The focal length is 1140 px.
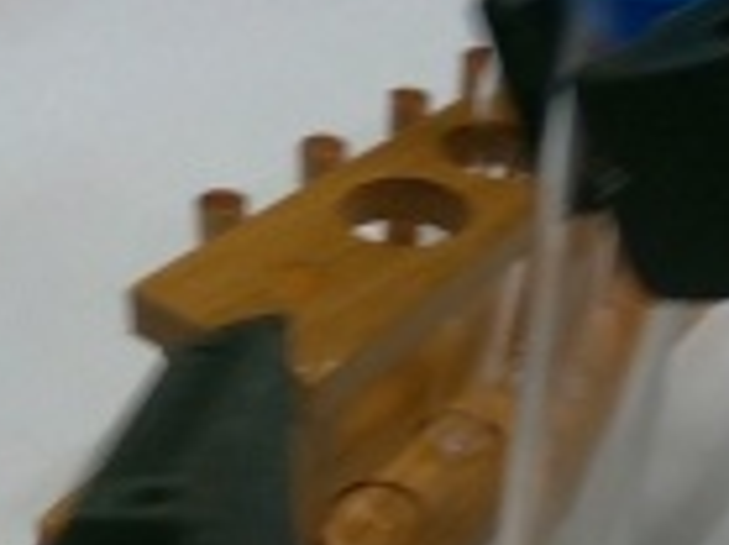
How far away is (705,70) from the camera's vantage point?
80 millimetres

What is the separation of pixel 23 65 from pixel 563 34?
36.2cm

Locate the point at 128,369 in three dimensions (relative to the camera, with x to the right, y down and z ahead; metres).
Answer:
(-0.058, 0.025, 0.287)

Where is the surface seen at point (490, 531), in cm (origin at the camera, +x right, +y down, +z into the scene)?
(2.8, 5.7, 24.4)

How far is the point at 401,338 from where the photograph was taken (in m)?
0.173

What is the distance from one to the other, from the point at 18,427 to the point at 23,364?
2.4 cm

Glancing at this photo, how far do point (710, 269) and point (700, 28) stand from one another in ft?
0.062

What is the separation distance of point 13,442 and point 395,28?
27.4 centimetres

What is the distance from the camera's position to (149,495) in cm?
7.6

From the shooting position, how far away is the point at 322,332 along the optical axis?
16.4cm

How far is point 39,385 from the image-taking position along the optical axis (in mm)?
280

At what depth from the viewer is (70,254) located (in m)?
0.328

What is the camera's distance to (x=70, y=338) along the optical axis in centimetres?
29.6

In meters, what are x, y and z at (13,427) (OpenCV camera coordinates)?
(-0.081, 0.036, 0.268)

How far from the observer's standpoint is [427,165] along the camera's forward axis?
206 mm

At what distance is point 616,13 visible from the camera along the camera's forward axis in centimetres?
9.0

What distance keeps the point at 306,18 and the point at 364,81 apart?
0.192ft
